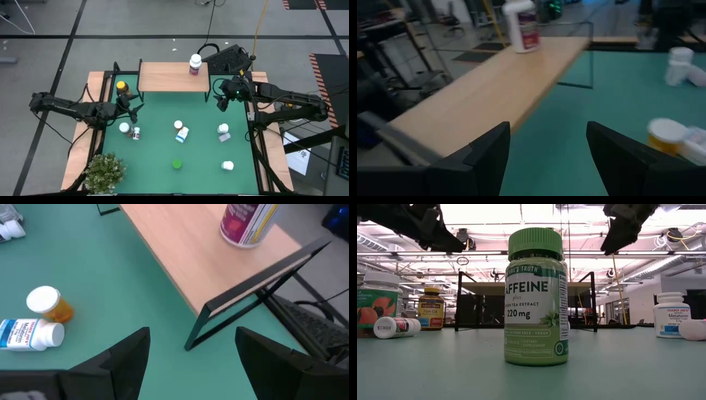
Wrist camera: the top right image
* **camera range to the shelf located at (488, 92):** 29 cm
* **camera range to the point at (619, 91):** 46 cm
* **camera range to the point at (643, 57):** 57 cm
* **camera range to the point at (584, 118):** 41 cm
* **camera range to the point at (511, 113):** 24 cm
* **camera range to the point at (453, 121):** 25 cm
